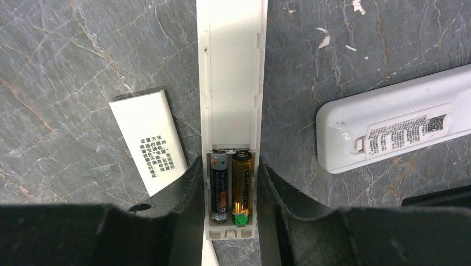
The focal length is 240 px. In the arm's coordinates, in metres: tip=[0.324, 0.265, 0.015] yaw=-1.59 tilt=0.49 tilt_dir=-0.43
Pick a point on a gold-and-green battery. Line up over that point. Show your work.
Gold-and-green battery: pixel (242, 167)
Spot straight below the gripper: (231, 160)
Error right in the image ≈ 0.001 m
Error up in the image ≈ 0.011 m, after correcting for the viewing angle (in raw pixels, the point is below the landing spot)
Image right, in the arm's axes = (cos(yaw), sin(yaw)) = (cos(-1.59), sin(-1.59)) = (-0.019, -1.000)
Image up, in the arm's axes = (-sin(yaw), cos(yaw)) = (1.000, -0.019)
Move = error right × image right + error up × image up = 0.001 × (-0.019, -1.000) + 0.011 × (1.000, -0.019) = (0.011, -0.001) m
Target = tip + move = (0.324, 0.265) + (0.011, -0.001) = (0.335, 0.264) m
Length of the move = √(0.011² + (-0.001)²) = 0.011 m
Lined up before the move (within 0.02 m)? 0.011 < 0.02, so yes
